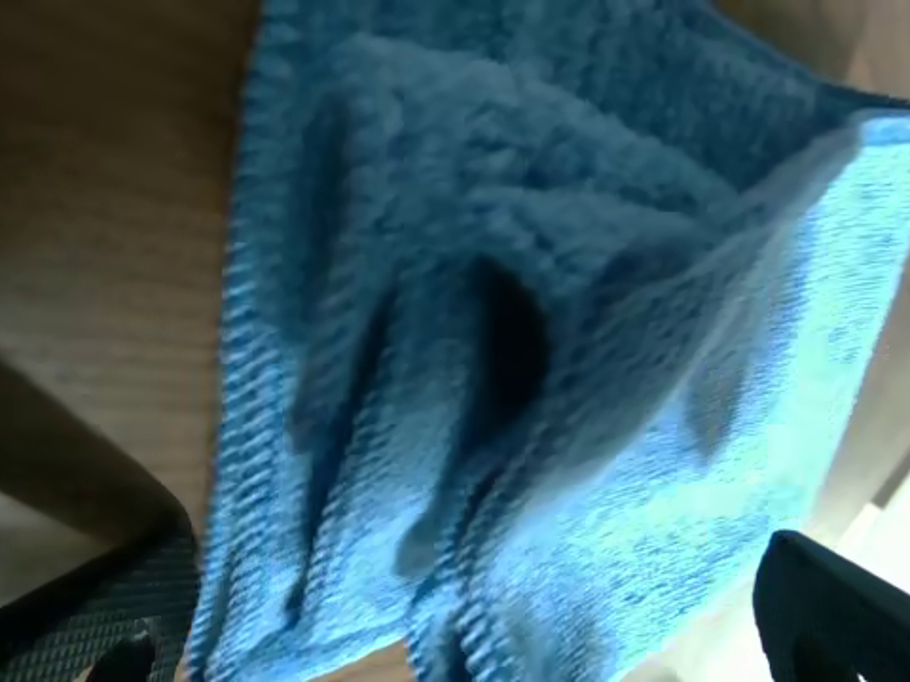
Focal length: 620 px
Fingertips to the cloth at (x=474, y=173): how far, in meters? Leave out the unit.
0.058
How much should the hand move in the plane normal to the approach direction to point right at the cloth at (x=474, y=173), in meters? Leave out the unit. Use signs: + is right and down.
[0.002, -0.055]
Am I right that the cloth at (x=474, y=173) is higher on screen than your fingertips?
yes
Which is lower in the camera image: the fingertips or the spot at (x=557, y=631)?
the spot at (x=557, y=631)
